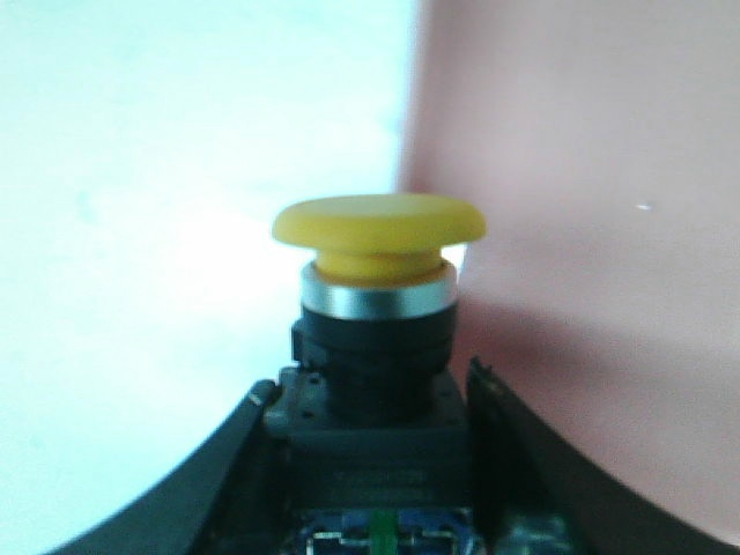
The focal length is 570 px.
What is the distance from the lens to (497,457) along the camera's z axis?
3.55 inches

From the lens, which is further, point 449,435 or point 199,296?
point 199,296

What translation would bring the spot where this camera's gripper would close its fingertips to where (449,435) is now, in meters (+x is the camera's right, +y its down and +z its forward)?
(0.011, -0.003, -0.020)

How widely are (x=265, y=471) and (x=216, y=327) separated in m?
0.200

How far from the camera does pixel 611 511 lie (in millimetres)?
68

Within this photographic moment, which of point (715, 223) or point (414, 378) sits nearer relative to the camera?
point (414, 378)

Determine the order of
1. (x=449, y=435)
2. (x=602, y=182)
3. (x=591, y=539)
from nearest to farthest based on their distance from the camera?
(x=591, y=539) → (x=449, y=435) → (x=602, y=182)

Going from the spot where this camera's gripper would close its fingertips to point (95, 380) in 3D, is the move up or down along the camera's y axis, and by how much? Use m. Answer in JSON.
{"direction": "down", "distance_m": 0.026}

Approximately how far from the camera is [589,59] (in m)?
0.266

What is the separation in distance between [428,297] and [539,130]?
19.8cm

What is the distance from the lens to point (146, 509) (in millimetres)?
71

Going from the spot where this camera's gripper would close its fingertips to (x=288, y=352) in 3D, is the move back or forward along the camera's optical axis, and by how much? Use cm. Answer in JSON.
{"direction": "forward", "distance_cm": 16.5}

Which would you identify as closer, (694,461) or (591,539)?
(591,539)

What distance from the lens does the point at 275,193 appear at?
276 mm

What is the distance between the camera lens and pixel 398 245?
9.2 cm

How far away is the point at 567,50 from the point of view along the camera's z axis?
0.265 meters

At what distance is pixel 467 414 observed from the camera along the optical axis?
103mm

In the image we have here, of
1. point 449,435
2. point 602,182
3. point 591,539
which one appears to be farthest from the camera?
point 602,182

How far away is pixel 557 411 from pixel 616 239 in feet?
0.284

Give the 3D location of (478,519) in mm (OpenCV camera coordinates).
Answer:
(20, 45, 101)

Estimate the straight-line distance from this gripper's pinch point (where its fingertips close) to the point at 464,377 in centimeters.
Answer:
16.8

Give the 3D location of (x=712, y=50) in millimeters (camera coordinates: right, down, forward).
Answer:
(160, -99, 264)

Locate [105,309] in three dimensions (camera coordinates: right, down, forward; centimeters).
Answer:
(-12.8, 2.2, 28.1)

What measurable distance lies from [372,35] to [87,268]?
7.00 inches

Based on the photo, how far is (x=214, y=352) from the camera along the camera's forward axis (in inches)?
11.09

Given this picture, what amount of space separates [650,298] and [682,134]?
7.8 centimetres

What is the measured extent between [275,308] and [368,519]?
0.616ft
